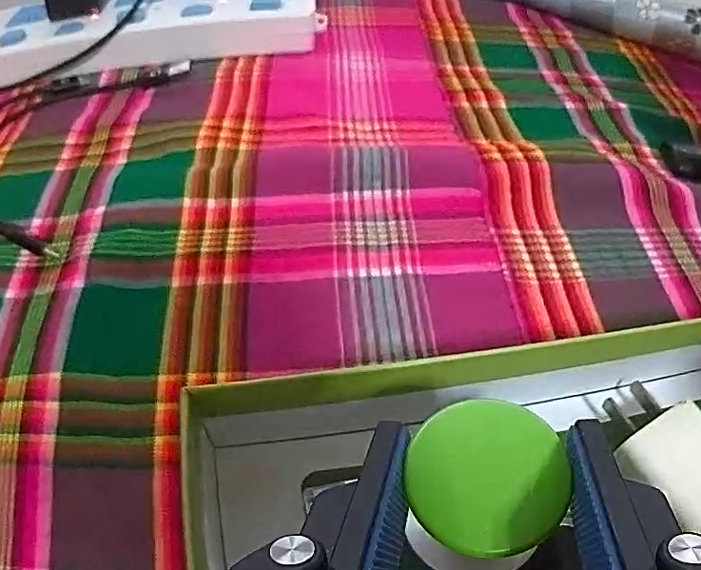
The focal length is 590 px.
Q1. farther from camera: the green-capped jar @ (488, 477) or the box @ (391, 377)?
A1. The box.

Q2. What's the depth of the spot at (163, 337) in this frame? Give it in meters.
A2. 0.196m.

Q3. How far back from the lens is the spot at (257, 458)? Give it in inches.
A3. 6.6in.

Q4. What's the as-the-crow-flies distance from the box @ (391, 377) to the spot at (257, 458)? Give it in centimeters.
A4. 5.0cm.

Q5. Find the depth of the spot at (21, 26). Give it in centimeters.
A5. 30.7cm.

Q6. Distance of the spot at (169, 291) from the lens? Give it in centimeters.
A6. 20.8cm.

